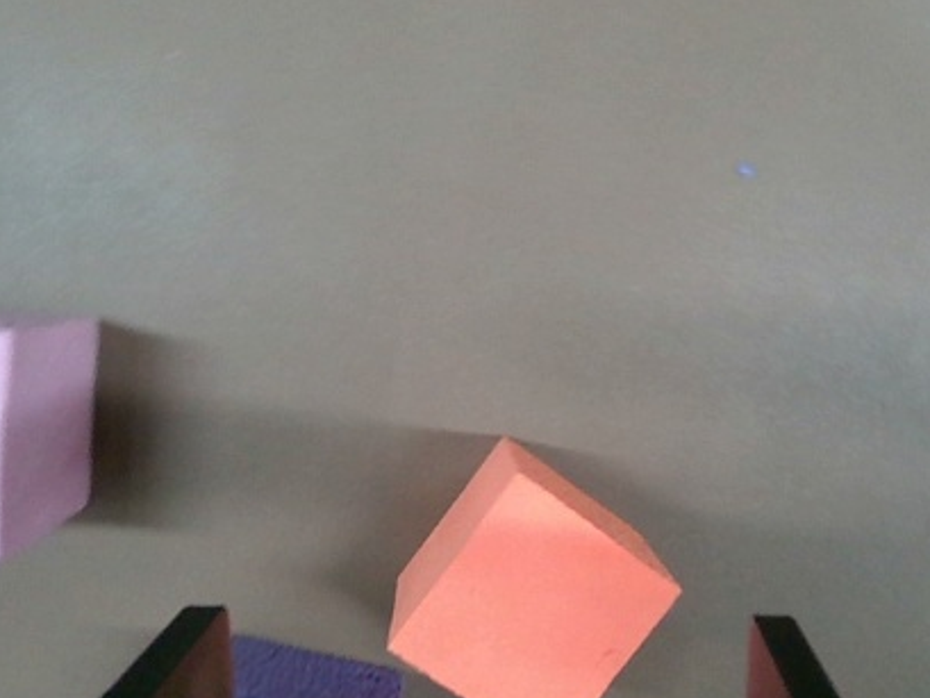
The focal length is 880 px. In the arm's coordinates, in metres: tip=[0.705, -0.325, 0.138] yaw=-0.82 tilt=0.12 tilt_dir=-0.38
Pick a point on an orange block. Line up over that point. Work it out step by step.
Orange block: at (530, 592)
Spot straight below the gripper: (478, 541)
Offset right in the image ≈ 0.014 m
Offset up in the image ≈ -0.016 m
Image right, in the arm's axes = (cos(yaw), sin(yaw)) = (cos(-0.82), sin(-0.82)) = (0.682, -0.731)
Image up, in the arm's axes = (-sin(yaw), cos(yaw)) = (0.731, 0.682)
Move = offset right * image right + offset up * image up = 0.014 * (0.682, -0.731) + (-0.016) * (0.731, 0.682) = (-0.002, -0.021) m
New position = tip + move = (0.705, -0.325) + (-0.002, -0.021) = (0.703, -0.346) m
Distance to move = sqrt((-0.002)^2 + (-0.021)^2) = 0.021 m
Lined up before moving (within 0.02 m)? 0.021 >= 0.02, so no
